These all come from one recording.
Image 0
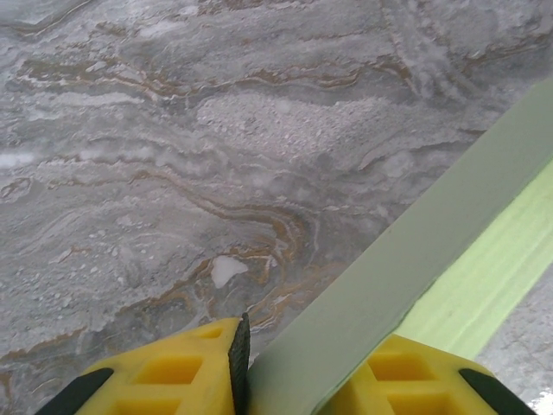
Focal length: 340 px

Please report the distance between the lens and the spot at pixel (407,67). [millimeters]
It's 264 mm away.
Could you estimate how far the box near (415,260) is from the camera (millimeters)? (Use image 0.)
That's 89 mm.
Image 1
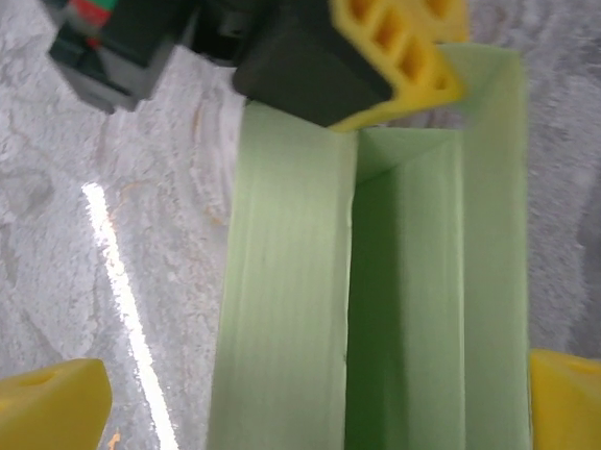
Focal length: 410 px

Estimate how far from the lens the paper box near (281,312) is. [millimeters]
112 mm from the camera.
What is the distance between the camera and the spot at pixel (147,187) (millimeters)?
It's 238 mm away.
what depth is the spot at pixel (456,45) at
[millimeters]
Approximately 105 mm.
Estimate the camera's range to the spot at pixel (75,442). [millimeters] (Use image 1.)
Approximately 83 mm.
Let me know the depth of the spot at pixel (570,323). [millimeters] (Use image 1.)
Around 213 mm.
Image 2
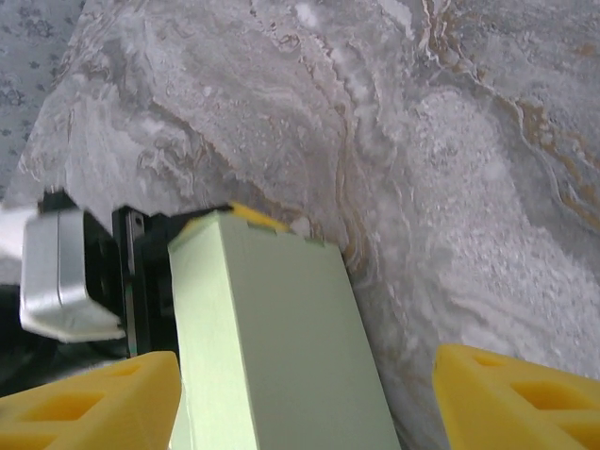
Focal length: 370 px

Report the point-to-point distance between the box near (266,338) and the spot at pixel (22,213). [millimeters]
Straight line: 113 mm.
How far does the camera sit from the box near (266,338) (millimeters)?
Roughly 155 mm.
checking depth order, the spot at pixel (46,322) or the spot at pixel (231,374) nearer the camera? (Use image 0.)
The spot at pixel (231,374), it seems.
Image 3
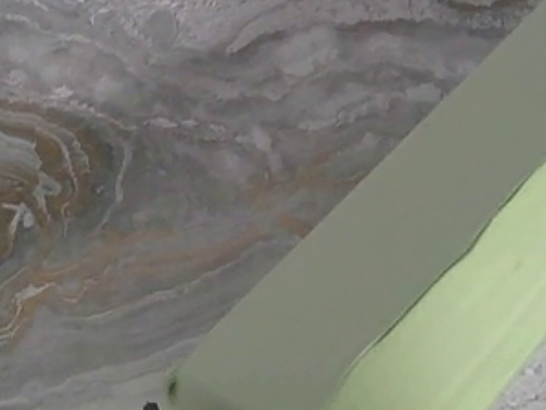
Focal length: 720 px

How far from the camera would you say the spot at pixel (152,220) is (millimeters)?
I'd estimate 221 mm.
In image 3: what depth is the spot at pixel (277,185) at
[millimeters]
I'd estimate 231 mm.
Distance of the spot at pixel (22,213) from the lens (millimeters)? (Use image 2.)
That's 150 mm.
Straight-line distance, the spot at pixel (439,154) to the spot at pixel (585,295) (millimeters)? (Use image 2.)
Roughly 103 mm.
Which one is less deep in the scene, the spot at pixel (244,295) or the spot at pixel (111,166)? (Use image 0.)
I'd say the spot at pixel (244,295).
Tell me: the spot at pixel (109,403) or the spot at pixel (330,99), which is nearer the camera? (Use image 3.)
The spot at pixel (109,403) is the nearer one.
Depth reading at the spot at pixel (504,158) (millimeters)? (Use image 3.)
I'd estimate 106 mm.
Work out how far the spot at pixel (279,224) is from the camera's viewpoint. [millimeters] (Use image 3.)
Depth: 227 mm.
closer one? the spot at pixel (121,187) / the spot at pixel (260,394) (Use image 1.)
It looks like the spot at pixel (260,394) is nearer.
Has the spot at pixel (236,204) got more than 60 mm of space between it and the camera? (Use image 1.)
yes
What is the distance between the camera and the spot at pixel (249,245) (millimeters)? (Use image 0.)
About 212 mm.
